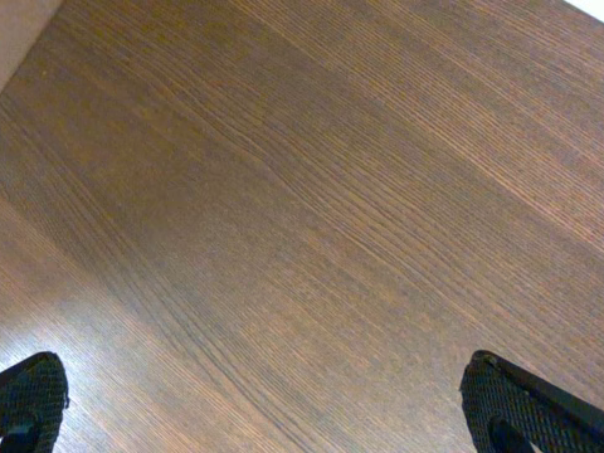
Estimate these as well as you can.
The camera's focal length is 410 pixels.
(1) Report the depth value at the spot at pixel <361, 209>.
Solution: Its depth is about 34.7 cm.
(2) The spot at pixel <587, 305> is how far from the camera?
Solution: The spot at pixel <587, 305> sits about 32.7 cm away.
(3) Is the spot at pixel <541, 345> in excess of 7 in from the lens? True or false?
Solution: True
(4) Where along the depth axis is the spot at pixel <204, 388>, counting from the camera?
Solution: That's 34.9 cm.
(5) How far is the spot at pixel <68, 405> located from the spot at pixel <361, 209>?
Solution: Close to 32.2 cm.
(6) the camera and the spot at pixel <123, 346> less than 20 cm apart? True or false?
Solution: False
